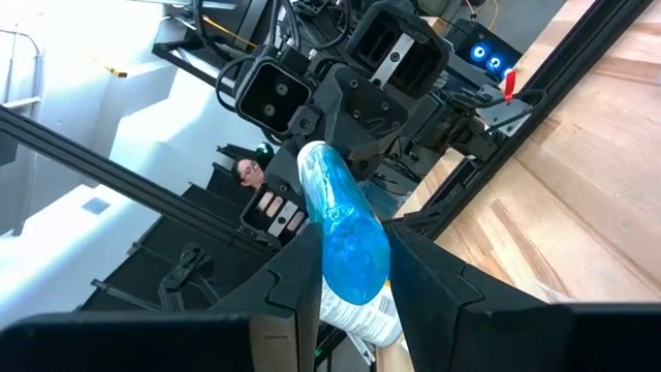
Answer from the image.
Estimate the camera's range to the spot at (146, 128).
Depth: 3815 millimetres.
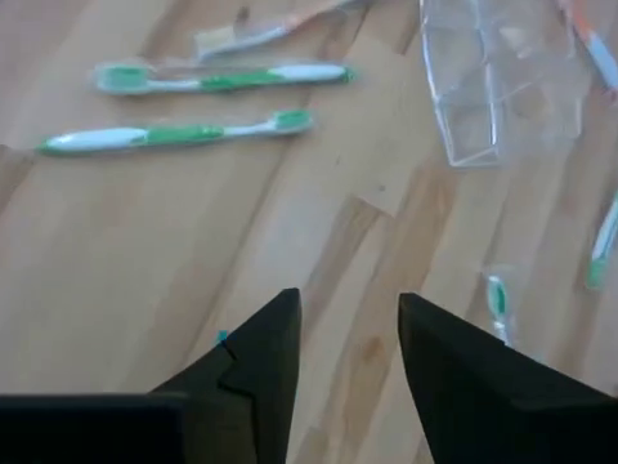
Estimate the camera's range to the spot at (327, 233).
Depth: 311 millimetres.
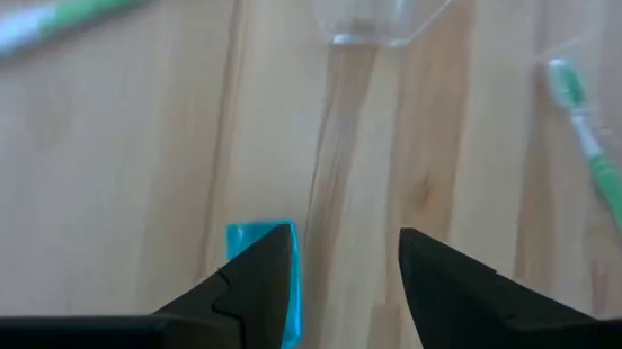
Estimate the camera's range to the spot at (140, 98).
Depth: 194 millimetres.
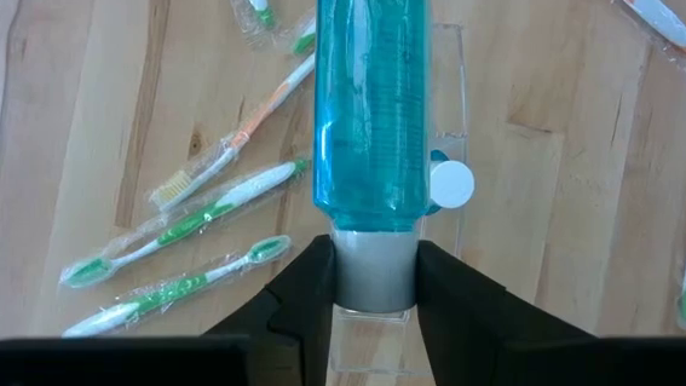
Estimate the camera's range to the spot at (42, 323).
Depth: 275 millimetres.
